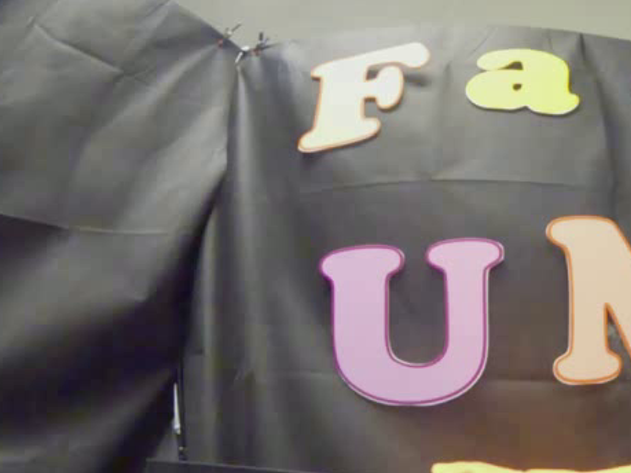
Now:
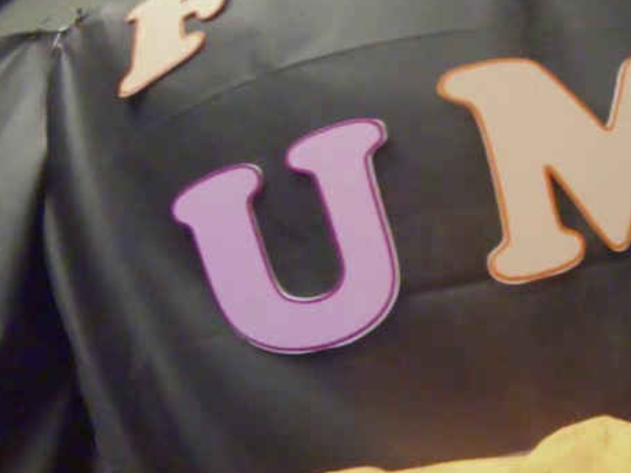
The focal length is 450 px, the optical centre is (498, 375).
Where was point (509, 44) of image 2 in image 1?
[598, 203]
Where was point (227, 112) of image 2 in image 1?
[387, 203]
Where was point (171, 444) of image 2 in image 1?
[239, 447]
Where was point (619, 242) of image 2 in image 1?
out of view
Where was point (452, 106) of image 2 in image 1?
[552, 246]
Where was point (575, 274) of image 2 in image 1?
[610, 386]
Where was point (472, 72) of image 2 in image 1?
[569, 222]
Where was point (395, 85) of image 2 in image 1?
[515, 217]
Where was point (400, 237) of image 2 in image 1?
[495, 335]
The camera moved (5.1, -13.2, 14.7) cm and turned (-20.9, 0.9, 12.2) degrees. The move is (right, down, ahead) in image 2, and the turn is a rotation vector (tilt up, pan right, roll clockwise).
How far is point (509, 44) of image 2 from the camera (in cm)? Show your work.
Match in image 1: (598, 203)
Lens distortion: too large to triangulate
Depth by eye ~ 39.0 cm
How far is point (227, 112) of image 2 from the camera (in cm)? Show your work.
Match in image 1: (387, 203)
Lens distortion: too large to triangulate
Depth by eye ~ 39.6 cm
